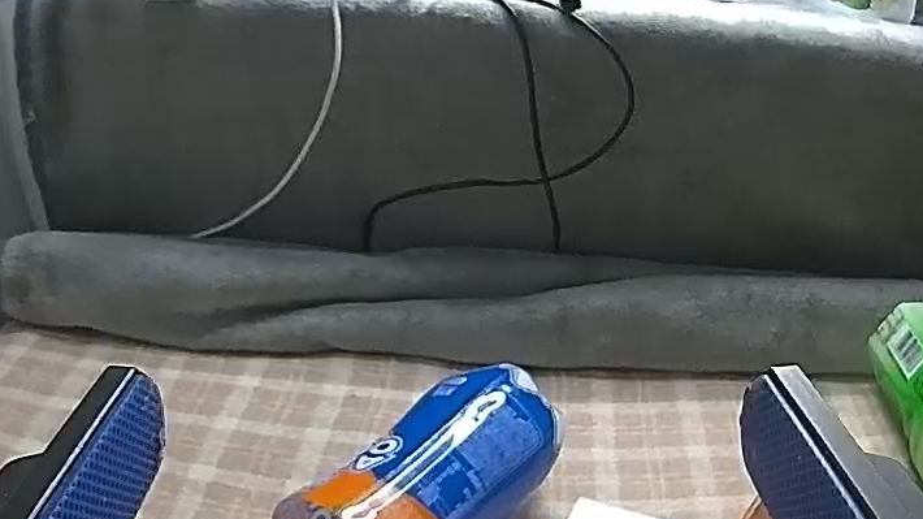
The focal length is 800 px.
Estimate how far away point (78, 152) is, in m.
0.469
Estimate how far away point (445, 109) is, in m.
0.442
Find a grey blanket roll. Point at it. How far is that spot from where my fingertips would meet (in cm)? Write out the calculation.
Where the fingertips would meet: pixel (453, 363), depth: about 13.1 cm
Grey blanket roll: pixel (219, 297), depth: about 43.6 cm
Ahead = object depth - fingertip depth = 43.6 - 13.1 = 30.5 cm
Right of the fingertips: about -13.3 cm
Down from the fingertips: about 4.6 cm
Straight-line distance = sqrt(ahead^2 + right^2 + down^2) = sqrt(30.5^2 + (-13.3)^2 + 4.6^2) = 33.6 cm
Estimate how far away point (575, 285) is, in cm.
45.0
